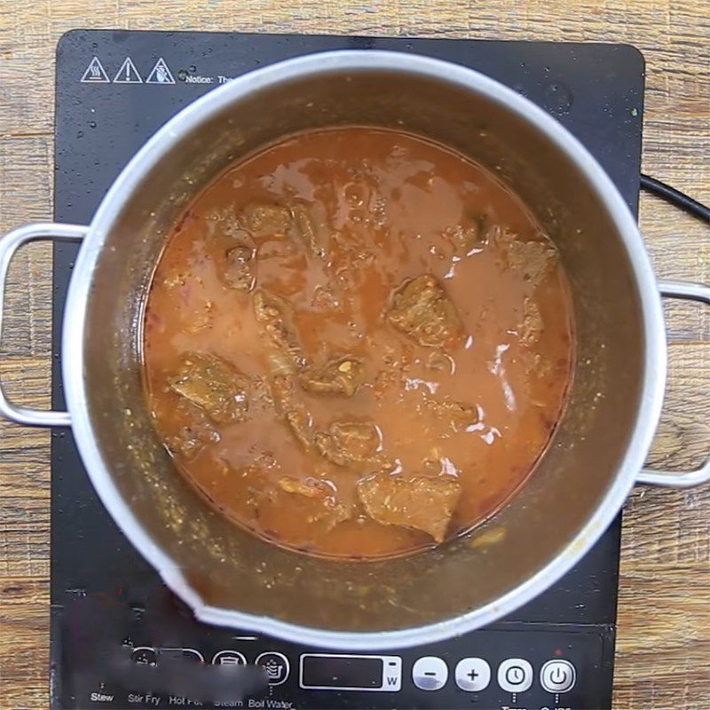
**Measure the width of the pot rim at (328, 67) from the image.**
~9.7 inches.

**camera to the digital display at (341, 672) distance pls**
~25.9 inches.

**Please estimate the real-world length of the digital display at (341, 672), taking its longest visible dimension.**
~1.5 inches.

